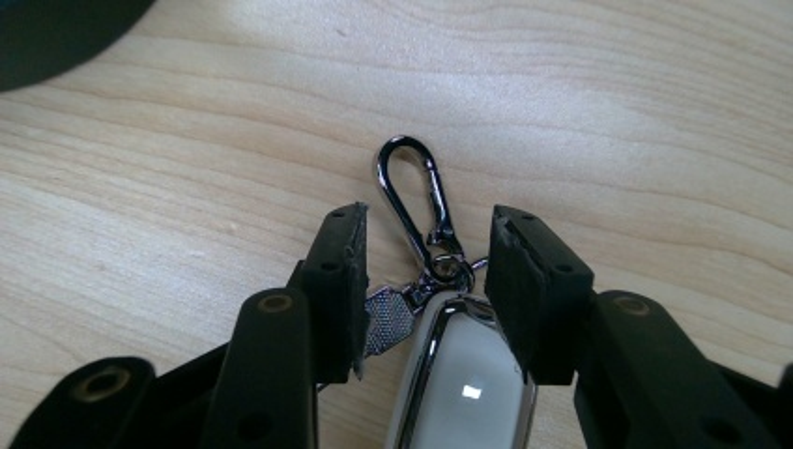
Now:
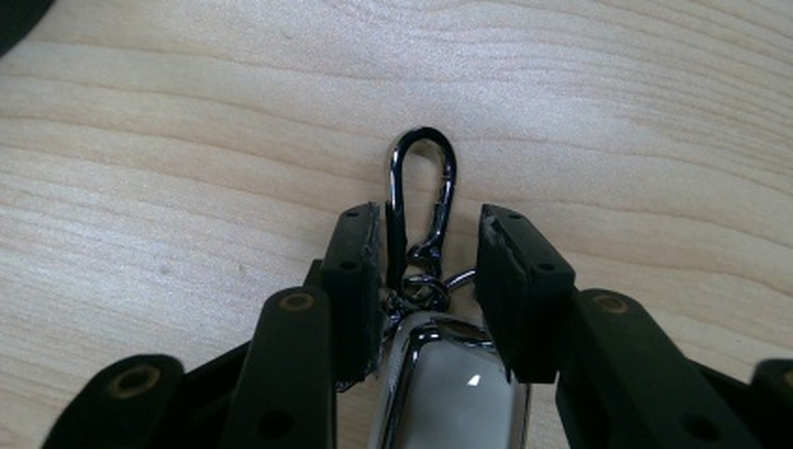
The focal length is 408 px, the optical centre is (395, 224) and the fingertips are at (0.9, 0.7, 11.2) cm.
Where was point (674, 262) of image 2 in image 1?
[678, 239]
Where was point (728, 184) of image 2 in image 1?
[728, 170]
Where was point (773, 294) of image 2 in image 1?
[772, 271]
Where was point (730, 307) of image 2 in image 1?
[731, 282]
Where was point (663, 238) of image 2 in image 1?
[668, 216]
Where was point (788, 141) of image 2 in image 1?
[783, 133]
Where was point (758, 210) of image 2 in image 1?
[757, 194]
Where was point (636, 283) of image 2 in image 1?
[644, 257]
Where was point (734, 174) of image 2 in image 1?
[733, 161]
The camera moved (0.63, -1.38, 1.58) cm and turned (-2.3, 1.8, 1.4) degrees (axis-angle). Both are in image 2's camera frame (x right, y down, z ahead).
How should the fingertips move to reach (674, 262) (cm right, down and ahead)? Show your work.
In image 1: (678, 239)
Lens distortion: small
Corrected for the turn = (678, 239) rotated by (2.3, -1.8, -1.4) degrees = (659, 216)
Shift in y = 216 - 262 = -46 px
Pixels from centre = 216 - 224 = -8 px
Depth = (focal length * move down - pixels from centre * move ahead) / shift = (408 * (-1.38) - (-8) * 1.58) / (-46) = (-563.04 - (-12.64)) / (-46) = -550.4 / (-46) = 12.0 cm
Right of the camera = (x - centre x) * depth / focal length = (674 - 395) * 12.0 / 408 = 8.2 cm
Down from the camera = (y - centre y) * depth / focal length = (262 - 224) * 12.0 / 408 = 1.1 cm
Offset = (right, down, depth) - fingertips = (8.2, 1.1, 12.0) - (0.9, 0.7, 11.2) = (7.3, 0.4, 0.8) cm
Is that point where the fingertips would close? no
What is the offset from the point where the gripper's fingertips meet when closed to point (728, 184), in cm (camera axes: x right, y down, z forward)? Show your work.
In image 1: (728, 170)
Lens distortion: small
Corrected for the turn = (728, 170) rotated by (2.3, -1.8, -1.4) degrees = (708, 147)
Shift in y = 147 - 184 = -37 px
Pixels from centre = 147 - 224 = -77 px
Depth = (focal length * move down - pixels from centre * move ahead) / shift = (408 * (-1.38) - (-77) * 1.58) / (-37) = (-563.04 - (-121.66)) / (-37) = -441.38 / (-37) = 11.9 cm
Right of the camera = (x - centre x) * depth / focal length = (728 - 395) * 11.9 / 408 = 9.7 cm
Down from the camera = (y - centre y) * depth / focal length = (184 - 224) * 11.9 / 408 = -1.2 cm
Offset = (right, down, depth) - fingertips = (9.7, -1.2, 11.9) - (0.9, 0.7, 11.2) = (8.8, -1.9, 0.7) cm
Is that point where the fingertips would close? no
